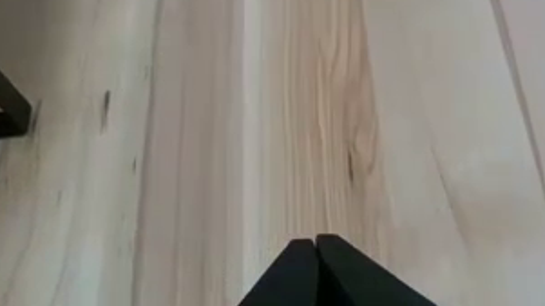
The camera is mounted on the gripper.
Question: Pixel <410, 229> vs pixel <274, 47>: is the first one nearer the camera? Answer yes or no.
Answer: Yes

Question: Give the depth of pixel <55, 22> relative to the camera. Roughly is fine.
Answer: I'd estimate 236 mm.

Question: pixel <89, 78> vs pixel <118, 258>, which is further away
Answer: Pixel <89, 78> is deeper.

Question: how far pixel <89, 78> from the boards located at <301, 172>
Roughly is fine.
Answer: roughly 91 mm

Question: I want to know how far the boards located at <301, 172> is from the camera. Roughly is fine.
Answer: Roughly 185 mm.

